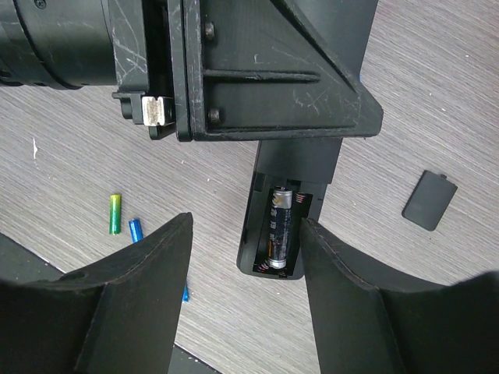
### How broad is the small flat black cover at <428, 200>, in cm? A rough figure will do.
roughly 4 cm

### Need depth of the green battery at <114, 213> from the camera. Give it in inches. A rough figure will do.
Close to 13 in.

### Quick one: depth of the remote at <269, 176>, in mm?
Close to 145 mm.

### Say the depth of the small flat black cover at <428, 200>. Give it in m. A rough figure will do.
I'd estimate 0.32 m.

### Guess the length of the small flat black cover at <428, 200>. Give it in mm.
60 mm.

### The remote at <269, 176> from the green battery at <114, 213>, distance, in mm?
Roughly 241 mm in a straight line.

